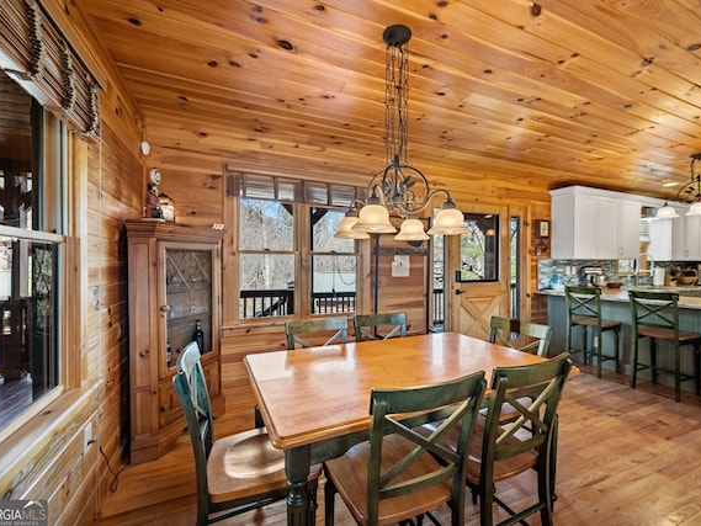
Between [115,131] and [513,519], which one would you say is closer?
[513,519]

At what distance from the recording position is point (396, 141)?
3.39 metres

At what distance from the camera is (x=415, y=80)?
7.35 ft

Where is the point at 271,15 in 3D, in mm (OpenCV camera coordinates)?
(-393, -1247, 1674)

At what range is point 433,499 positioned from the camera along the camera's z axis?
1250 millimetres

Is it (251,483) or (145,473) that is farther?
(145,473)

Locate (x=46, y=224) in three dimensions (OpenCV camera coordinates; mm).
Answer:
(-1406, -178, 1585)

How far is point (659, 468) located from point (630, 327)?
222 centimetres

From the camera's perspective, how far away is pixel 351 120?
2.91 metres

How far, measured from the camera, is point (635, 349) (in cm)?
341

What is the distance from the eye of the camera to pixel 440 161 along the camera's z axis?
13.4 feet

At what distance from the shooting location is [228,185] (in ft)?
10.8

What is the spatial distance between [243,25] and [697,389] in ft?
16.7

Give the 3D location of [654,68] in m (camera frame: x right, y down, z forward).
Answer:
(1.95, -1.25, 2.03)

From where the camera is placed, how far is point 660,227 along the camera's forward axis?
6.04 metres

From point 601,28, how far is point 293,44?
1.67 metres

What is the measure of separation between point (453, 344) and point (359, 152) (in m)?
2.38

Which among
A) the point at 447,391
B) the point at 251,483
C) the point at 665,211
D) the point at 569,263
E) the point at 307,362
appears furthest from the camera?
the point at 569,263

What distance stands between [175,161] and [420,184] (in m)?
2.74

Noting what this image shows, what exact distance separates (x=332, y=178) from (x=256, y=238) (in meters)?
1.06

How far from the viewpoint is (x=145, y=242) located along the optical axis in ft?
7.69

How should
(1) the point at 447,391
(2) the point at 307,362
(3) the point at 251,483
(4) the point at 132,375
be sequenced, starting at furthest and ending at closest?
(4) the point at 132,375
(2) the point at 307,362
(3) the point at 251,483
(1) the point at 447,391

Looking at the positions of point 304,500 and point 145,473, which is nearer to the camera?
point 304,500
